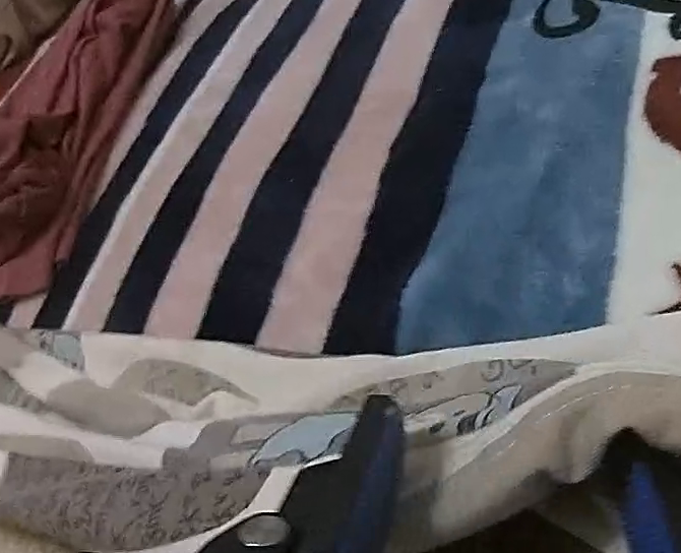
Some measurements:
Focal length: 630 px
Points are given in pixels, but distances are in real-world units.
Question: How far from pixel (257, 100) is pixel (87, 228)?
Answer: Looks like 126 millimeters.

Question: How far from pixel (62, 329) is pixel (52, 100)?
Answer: Looks like 185 millimeters.

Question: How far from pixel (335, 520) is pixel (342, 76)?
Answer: Looks like 263 millimeters.

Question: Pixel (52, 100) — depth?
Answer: I'd estimate 401 millimeters.

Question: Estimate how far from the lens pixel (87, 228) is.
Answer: Roughly 352 millimeters.

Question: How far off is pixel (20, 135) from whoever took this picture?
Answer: Somewhere near 347 millimeters.

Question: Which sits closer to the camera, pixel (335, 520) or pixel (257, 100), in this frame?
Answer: Pixel (335, 520), it seems.

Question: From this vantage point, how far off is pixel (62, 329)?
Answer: 307 millimeters from the camera.

